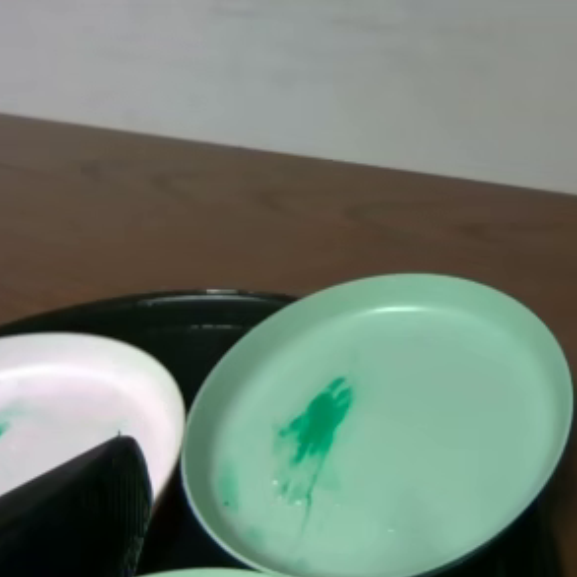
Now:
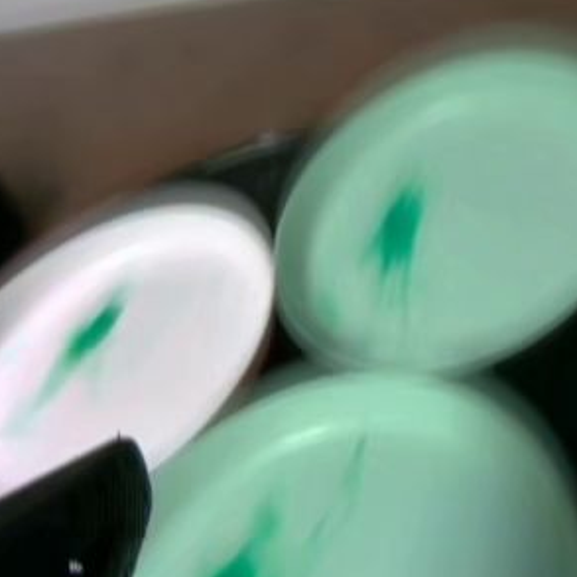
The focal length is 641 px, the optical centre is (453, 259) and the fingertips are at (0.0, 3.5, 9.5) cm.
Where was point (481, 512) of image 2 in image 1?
out of view
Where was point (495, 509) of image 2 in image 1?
out of view
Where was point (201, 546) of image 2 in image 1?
out of view
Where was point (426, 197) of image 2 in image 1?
[355, 394]
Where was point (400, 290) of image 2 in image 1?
[308, 484]
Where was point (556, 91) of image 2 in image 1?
[500, 327]
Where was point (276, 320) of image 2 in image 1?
[169, 484]
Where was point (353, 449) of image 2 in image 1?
out of view
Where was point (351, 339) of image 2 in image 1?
[243, 525]
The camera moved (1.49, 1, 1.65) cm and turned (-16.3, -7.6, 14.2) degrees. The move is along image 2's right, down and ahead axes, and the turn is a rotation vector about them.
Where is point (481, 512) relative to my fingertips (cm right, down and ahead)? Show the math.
Same point in image 1: out of view, so can't triangulate
Depth by eye ~ 21.1 cm
Right of the camera = (x - centre x) * depth / focal length = (481 - 453) * 21.1 / 641 = 0.9 cm
Down from the camera = (y - centre y) * depth / focal length = (512 - 259) * 21.1 / 641 = 8.3 cm
Offset = (right, down, depth) - fingertips = (0.9, 8.3, 21.1) - (0.0, 3.5, 9.5) = (0.9, 4.8, 11.6) cm
Would closing now pinch that exact spot? no
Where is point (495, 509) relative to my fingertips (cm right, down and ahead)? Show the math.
Same point in image 1: out of view, so can't triangulate
Depth by eye ~ 21.1 cm
Right of the camera = (x - centre x) * depth / focal length = (495 - 453) * 21.1 / 641 = 1.4 cm
Down from the camera = (y - centre y) * depth / focal length = (509 - 259) * 21.1 / 641 = 8.2 cm
Offset = (right, down, depth) - fingertips = (1.4, 8.2, 21.1) - (0.0, 3.5, 9.5) = (1.4, 4.7, 11.6) cm
Would closing now pinch that exact spot? no
